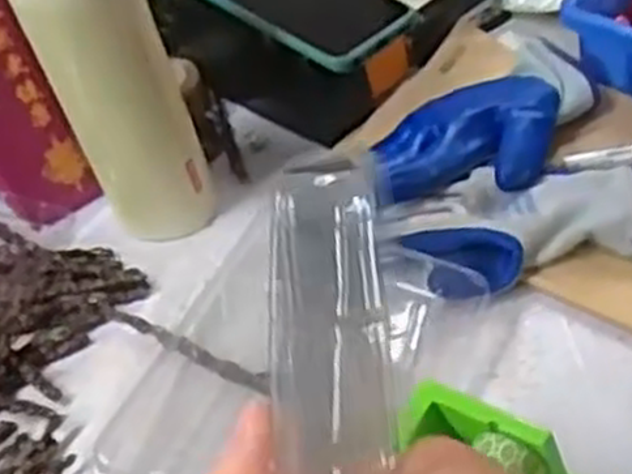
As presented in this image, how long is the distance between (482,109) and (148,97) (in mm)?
196

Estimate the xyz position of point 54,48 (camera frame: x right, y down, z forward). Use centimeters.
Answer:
(-12.9, -9.5, 58.9)

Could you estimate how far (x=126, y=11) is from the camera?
0.581 m

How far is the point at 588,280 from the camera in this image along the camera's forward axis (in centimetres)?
56.9

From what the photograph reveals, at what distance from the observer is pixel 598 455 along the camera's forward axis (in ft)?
1.570

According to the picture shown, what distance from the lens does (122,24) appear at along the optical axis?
22.94 inches

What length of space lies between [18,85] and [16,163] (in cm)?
4.9

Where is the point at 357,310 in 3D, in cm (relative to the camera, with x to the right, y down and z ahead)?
(0.8, 1.3, 17.8)

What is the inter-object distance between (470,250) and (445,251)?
1.5 centimetres

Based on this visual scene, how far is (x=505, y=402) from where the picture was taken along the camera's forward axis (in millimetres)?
521

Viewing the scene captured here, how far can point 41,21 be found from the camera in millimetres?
579

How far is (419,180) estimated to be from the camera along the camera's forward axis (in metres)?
0.602

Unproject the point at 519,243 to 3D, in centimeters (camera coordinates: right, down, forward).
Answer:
(11.8, 0.3, 56.6)

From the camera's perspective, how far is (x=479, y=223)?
0.583 meters

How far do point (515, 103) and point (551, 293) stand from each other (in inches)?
5.31

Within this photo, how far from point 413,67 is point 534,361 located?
0.956 ft

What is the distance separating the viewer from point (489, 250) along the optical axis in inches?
22.51
